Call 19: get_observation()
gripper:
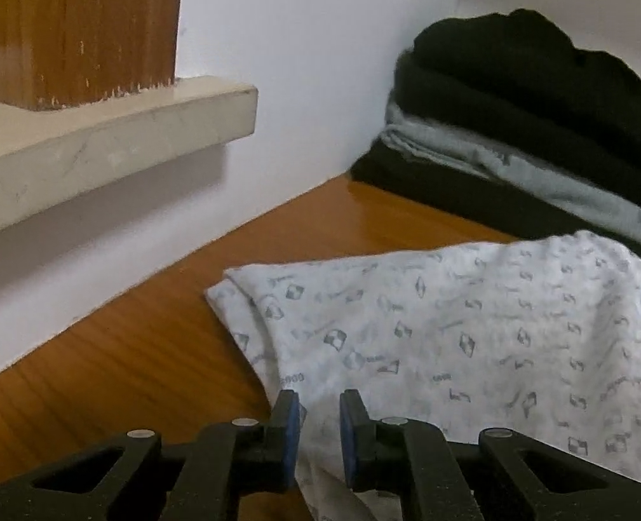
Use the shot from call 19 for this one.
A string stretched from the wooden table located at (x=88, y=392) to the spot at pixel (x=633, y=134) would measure 512 mm.
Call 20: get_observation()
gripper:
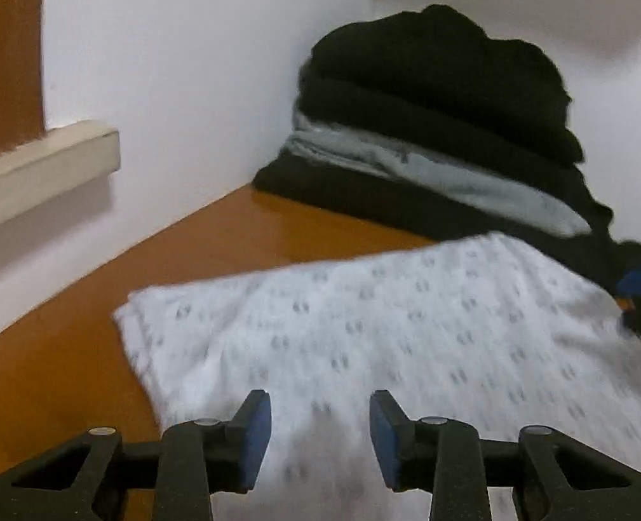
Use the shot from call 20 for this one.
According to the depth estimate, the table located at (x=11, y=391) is 220 mm from the camera.
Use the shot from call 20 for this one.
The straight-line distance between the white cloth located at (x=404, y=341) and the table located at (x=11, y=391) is 223 mm.
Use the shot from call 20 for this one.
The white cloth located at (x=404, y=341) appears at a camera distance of 254 mm.
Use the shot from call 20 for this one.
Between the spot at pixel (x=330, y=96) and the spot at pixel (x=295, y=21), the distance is 94 mm.
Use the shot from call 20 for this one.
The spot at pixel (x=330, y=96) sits 510 mm from the camera.
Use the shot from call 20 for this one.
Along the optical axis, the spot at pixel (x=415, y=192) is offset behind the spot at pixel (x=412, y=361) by 240 mm.
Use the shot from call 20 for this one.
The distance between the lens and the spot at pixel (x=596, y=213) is 530 mm.
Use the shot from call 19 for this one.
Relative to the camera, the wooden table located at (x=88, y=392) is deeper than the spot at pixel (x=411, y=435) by 99 mm.
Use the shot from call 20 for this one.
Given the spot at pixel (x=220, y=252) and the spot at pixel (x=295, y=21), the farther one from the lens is the spot at pixel (x=295, y=21).
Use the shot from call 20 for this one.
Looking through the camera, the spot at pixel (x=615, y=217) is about 641 mm away.
